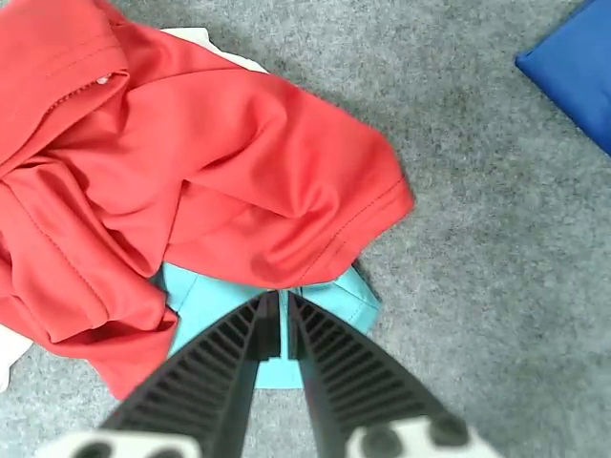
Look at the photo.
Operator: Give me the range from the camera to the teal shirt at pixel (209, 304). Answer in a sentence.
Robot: Measured from the camera, the teal shirt at pixel (209, 304) is 0.234 m away.
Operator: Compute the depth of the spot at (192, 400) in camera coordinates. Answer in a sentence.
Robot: From the viewpoint of this photo, the spot at (192, 400) is 0.087 m away.
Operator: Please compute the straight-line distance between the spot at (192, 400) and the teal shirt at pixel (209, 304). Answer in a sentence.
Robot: In the real scene, the spot at (192, 400) and the teal shirt at pixel (209, 304) are separated by 0.150 m, point to point.
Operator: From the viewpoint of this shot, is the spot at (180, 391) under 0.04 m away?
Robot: No.
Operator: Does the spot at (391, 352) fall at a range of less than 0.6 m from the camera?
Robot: Yes.
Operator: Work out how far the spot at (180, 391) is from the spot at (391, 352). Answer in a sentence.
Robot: In the real scene, the spot at (180, 391) and the spot at (391, 352) are separated by 0.197 m, point to point.
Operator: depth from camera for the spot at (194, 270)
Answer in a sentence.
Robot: From where the picture was taken, the spot at (194, 270) is about 0.215 m away.
